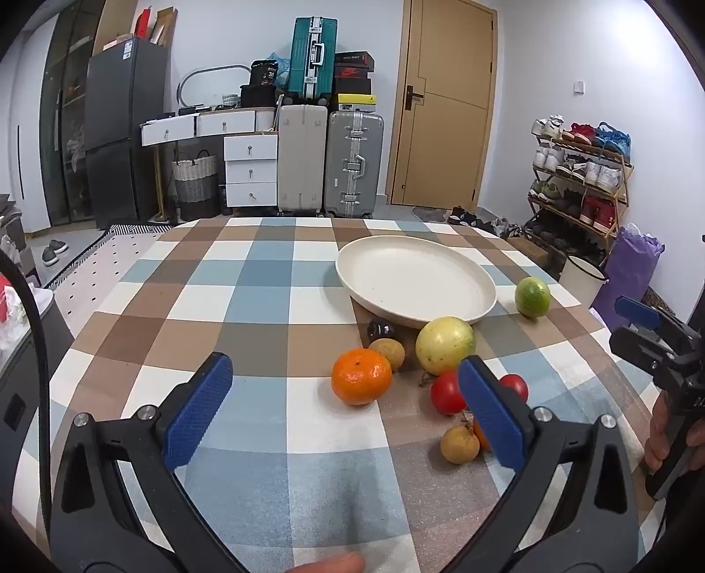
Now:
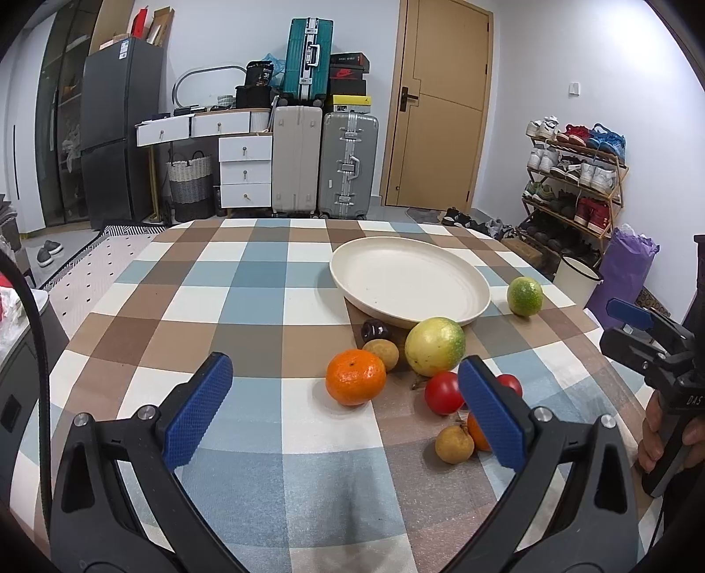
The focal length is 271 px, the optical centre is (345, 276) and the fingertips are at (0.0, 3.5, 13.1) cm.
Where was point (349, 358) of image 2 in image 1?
[355, 357]
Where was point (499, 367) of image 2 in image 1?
[504, 367]
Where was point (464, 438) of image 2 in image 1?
[469, 439]
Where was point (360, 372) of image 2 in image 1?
[365, 372]
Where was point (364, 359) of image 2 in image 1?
[370, 358]
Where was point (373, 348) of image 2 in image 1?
[379, 348]
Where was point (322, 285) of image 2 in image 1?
[328, 284]
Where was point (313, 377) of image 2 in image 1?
[318, 377]
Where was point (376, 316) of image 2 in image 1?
[382, 315]
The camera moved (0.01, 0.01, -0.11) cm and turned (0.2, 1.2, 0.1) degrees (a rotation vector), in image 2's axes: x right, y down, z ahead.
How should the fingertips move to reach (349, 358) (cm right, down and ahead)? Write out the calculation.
Match in image 1: (355, 357)
Lens distortion: small
Without the rotation = (355, 357) rotated by (-0.2, -1.2, -0.1) degrees = (349, 358)
Parallax in x = 349 - 349 = 0 px, too small to triangulate
Depth by eye: about 21.0 cm
Right of the camera: about 0.4 cm
Down from the camera: about 6.6 cm
Offset = (right, down, depth) - fingertips = (0.4, 6.6, 21.0) - (0.0, 3.5, 13.1) = (0.4, 3.1, 7.9) cm
Between the fingers? no
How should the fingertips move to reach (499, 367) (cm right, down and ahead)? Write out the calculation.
Match in image 1: (504, 367)
Lens distortion: too large to triangulate
Depth by eye: about 25.8 cm
Right of the camera: about 17.4 cm
Down from the camera: about 10.3 cm
Offset = (right, down, depth) - fingertips = (17.4, 10.3, 25.8) - (0.0, 3.5, 13.1) = (17.4, 6.8, 12.7) cm
Between the fingers? no
